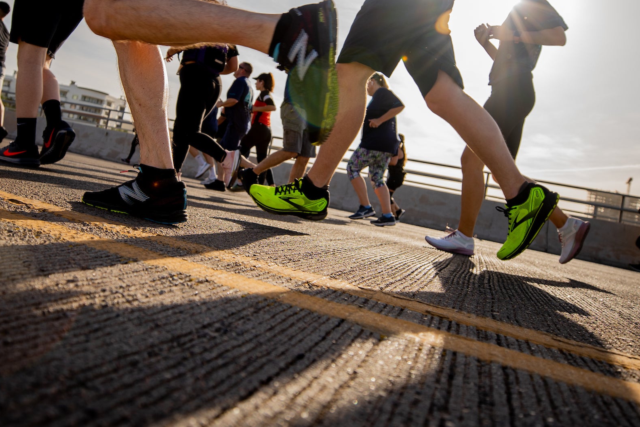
Give me the width of the neon green brooks shoe near 291,200, please. Measure in m.

Roughly 0.12 metres.

How far does the black new balance running shoe near 312,65 extend at its longest? Measure in m.

I'd say 0.31 metres.

With the gripper opened to 0.23 metres, will the black new balance running shoe near 312,65 fit between the fingers? Return a boolean.

True

Compare the depth of the neon green brooks shoe near 291,200 and the black new balance running shoe near 312,65; which is closer to the camera?

The black new balance running shoe sits closer.

Next, the distance between the black new balance running shoe near 312,65 and the neon green brooks shoe near 291,200. Measure in m.

Best guess: 0.78 metres.

The woman with ponytail near 514,96 — depth? Measure in m.

Roughly 2.47 metres from the viewpoint.

